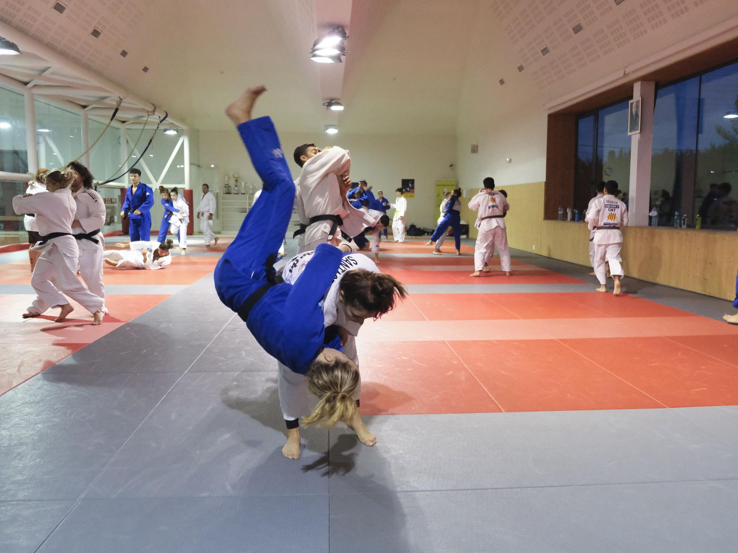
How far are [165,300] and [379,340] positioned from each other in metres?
3.04

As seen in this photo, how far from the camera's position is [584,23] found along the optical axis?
8.53m

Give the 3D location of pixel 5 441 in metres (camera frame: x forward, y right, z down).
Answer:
(2.72, -1.75, 0.80)

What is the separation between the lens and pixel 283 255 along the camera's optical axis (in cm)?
1145

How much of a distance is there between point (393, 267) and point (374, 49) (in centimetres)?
772

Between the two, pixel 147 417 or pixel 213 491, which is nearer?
pixel 213 491

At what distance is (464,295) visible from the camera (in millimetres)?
7095

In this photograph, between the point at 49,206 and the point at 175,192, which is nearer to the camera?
the point at 49,206

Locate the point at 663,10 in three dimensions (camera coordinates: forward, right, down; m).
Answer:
(6.91, 3.71, -3.36)

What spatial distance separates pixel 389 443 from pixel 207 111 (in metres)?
17.6

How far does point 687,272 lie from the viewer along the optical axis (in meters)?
7.37

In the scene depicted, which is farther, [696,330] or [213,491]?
[696,330]

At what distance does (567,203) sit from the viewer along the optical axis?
38.9 ft

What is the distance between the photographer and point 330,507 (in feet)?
7.08

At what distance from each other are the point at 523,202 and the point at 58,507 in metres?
12.3

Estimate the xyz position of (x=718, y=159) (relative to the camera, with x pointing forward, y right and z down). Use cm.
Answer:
(753, 482, -162)

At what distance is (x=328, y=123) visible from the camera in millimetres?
18620

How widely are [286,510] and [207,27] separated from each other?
14.4 meters

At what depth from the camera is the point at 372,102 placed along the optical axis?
17753mm

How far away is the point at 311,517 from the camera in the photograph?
2084 millimetres

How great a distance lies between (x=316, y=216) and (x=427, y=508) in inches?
97.4

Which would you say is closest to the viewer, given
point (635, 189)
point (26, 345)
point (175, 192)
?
point (26, 345)

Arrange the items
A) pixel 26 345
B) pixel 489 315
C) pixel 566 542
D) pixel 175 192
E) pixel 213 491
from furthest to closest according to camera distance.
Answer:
pixel 175 192 → pixel 489 315 → pixel 26 345 → pixel 213 491 → pixel 566 542
